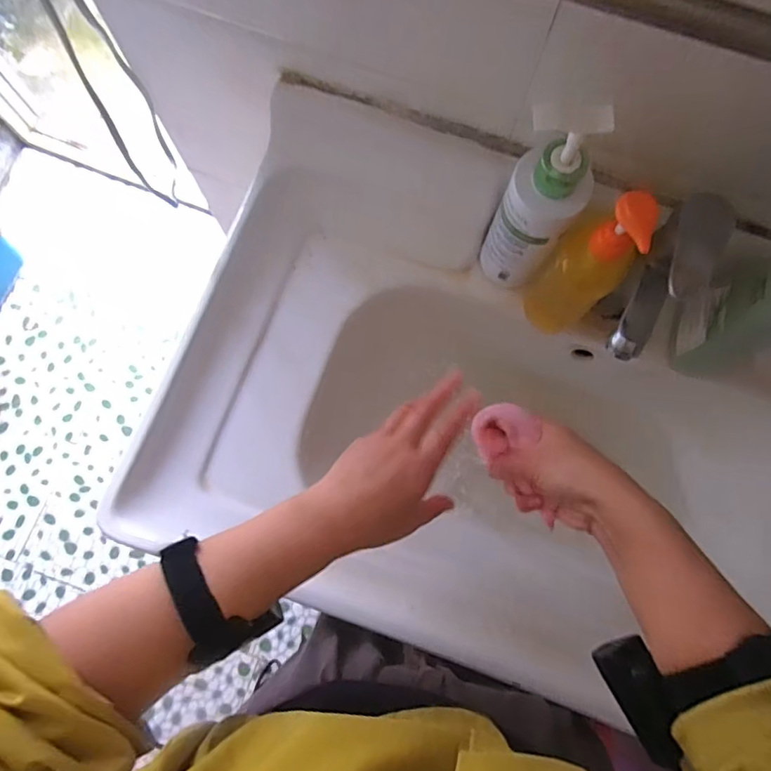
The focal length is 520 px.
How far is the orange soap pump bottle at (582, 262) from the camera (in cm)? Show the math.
Edges: (528, 320), (653, 196)
Actual size ≈ 16.1 cm
Size in the image = √((653 − 528)² + (320 − 196)²) = 176 px
Distance = focal length × actual size / size in the image = 520 × 16.1 / 176 = 47.6 cm
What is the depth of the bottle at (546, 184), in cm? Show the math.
Edges: (580, 105), (510, 289)
Actual size ≈ 17.6 cm
Size in the image = √((580 − 510)² + (289 − 105)²) = 197 px
Distance = focal length × actual size / size in the image = 520 × 17.6 / 197 = 46.5 cm
